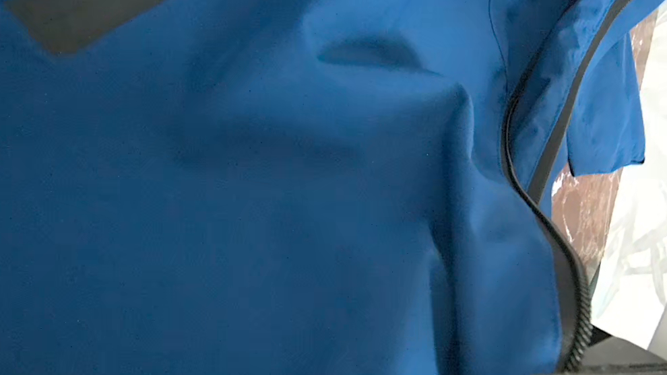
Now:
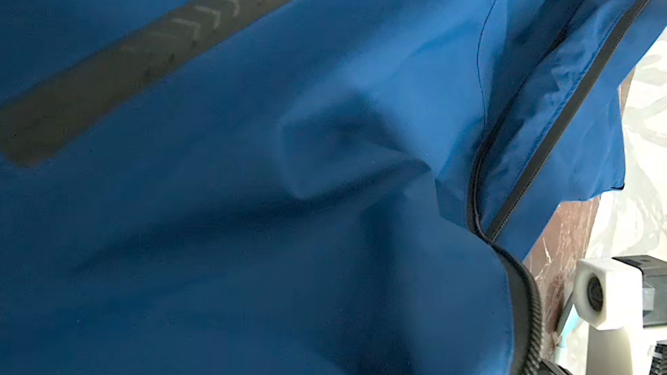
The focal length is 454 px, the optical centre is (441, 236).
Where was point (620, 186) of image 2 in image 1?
[640, 160]
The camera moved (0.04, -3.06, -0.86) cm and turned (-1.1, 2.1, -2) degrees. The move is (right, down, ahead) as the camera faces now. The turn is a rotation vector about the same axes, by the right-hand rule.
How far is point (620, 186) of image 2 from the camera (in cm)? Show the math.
Same point in image 1: (640, 160)
Lens distortion: small
With the camera's turn undone = (640, 160) rotated by (1.1, -2.1, 2) degrees = (624, 159)
Disparity in y = 159 − 186 = -27 px
Pixels from centre = 159 − 236 = -77 px
Depth = (focal length × move down − pixels from centre × move ahead) / disparity = (454 × (-3.06) − (-77) × (-0.86)) / (-27) = (-1389.24 − 66.22) / (-27) = -1455.46 / (-27) = 53.9 cm
